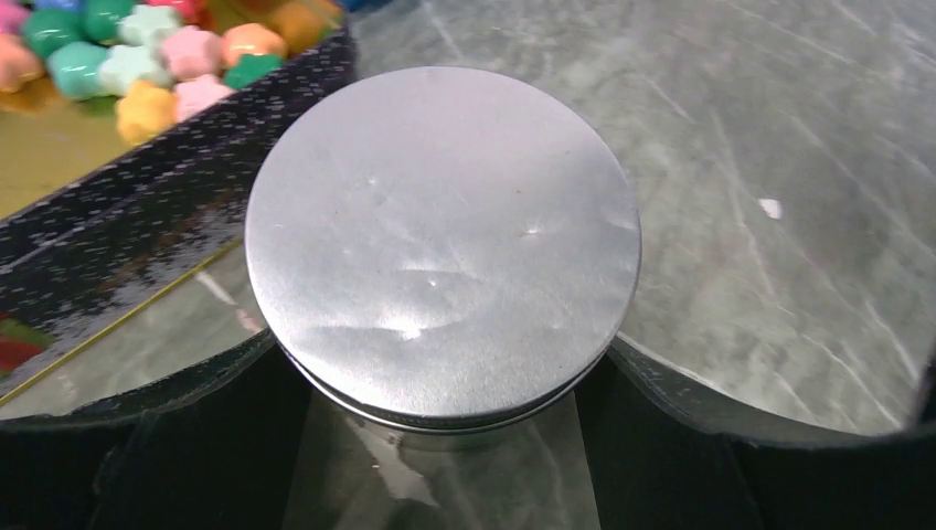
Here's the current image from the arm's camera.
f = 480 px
how wide the silver lid at (x=443, y=226) is? A rough figure will do.
Roughly 0.08 metres
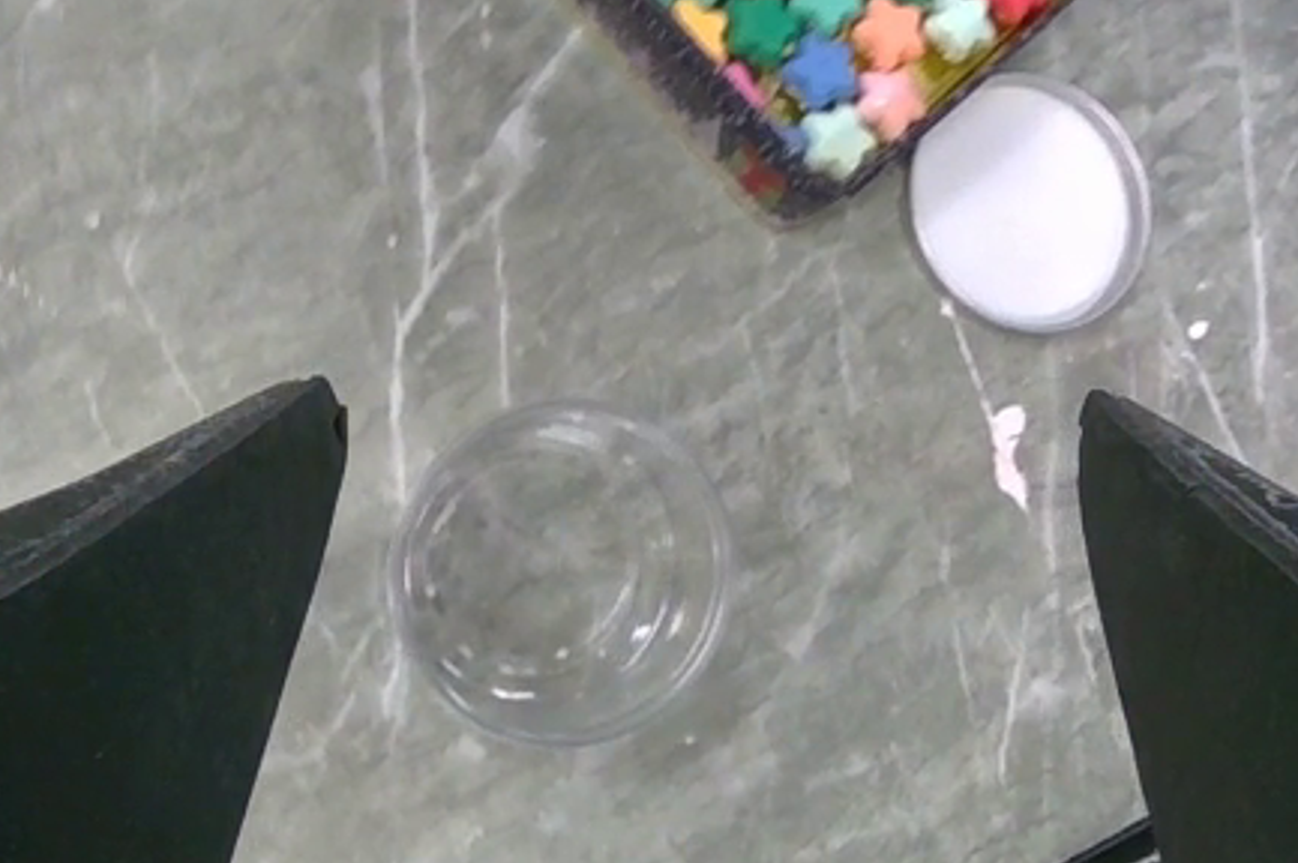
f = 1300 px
how wide the white round lid at (x=1026, y=175) is? A rough figure will do.
Roughly 0.08 metres
